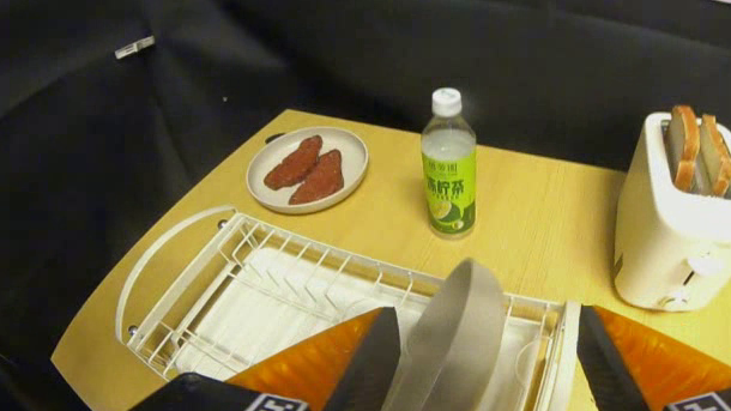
Question: From the camera's point of view, is the small round plate at (308,169) or the pale wood-grain table at (549,228) farther away?
Answer: the small round plate

Question: How far away from the viewer does the glossy white toaster at (683,234) sit?
Answer: about 24.7 centimeters

Question: From where the camera stands, is the surface at (681,356) or the surface at (368,96) closer?
Answer: the surface at (681,356)

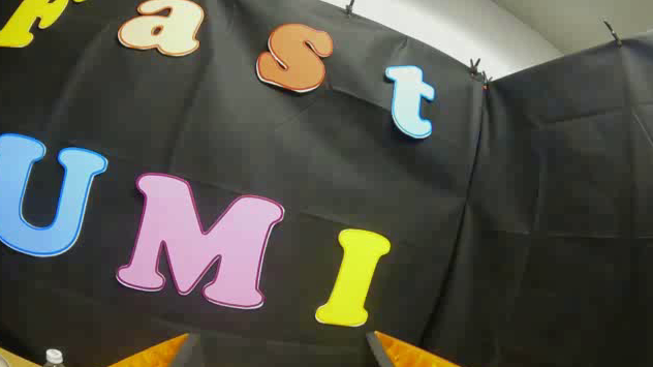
Question: From the camera's point of view, is the surface at (310,70) or the surface at (196,195) farther away?
Answer: the surface at (310,70)

Question: How far away from the viewer does the surface at (452,22) sit?
Answer: about 128.0 centimeters

Question: From where the camera stands, is the surface at (204,44) or the surface at (436,252) closer?
Answer: the surface at (204,44)

